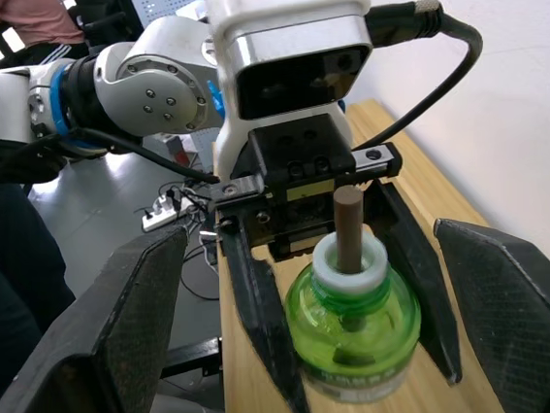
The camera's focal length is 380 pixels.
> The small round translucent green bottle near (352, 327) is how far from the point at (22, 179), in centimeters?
roughly 25.2 centimeters
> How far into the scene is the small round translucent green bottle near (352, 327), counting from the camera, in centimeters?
roughly 11.1 centimeters
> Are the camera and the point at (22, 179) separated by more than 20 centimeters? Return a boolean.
true
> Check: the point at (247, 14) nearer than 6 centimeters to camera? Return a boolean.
false
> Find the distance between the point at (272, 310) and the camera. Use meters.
roughly 0.121 meters
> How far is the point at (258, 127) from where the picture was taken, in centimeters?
roughly 14.4 centimeters
